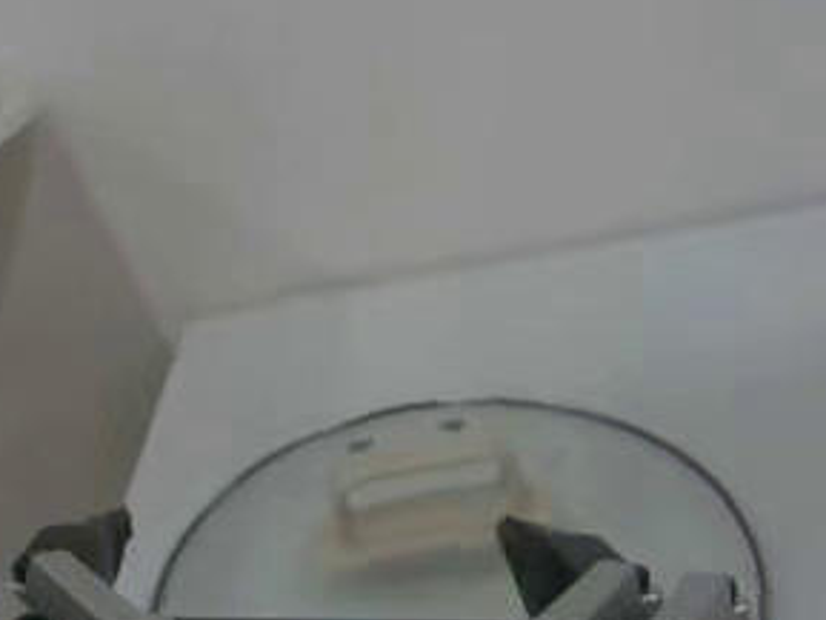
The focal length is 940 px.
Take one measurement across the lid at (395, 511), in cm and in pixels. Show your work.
True span ≈ 27.1 cm
Edges: (207, 511), (735, 511)
Apparent span = 735 - 207 = 528 px
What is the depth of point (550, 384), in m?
0.57
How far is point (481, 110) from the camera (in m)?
0.70
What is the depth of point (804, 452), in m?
0.47
